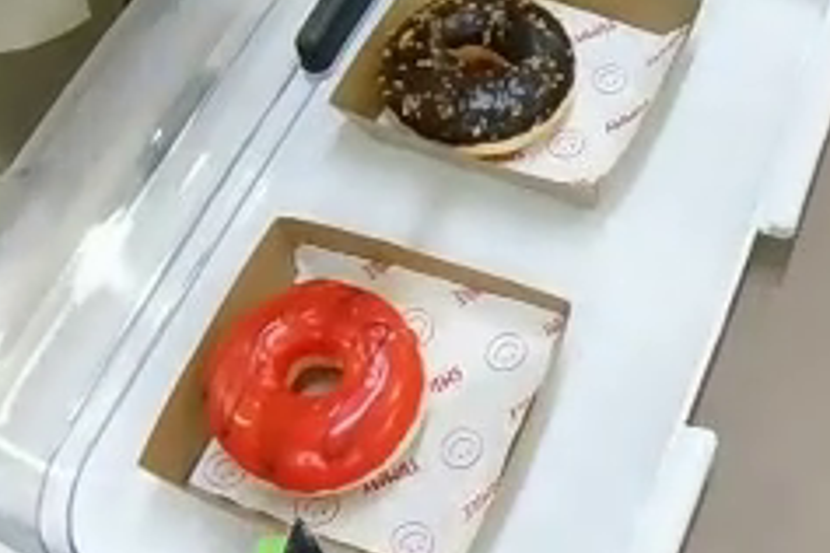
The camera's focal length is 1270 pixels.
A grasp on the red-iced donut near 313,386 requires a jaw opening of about 9.0 cm.
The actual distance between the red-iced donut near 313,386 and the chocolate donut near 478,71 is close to 16.8 cm.
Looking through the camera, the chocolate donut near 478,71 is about 59.5 cm away.
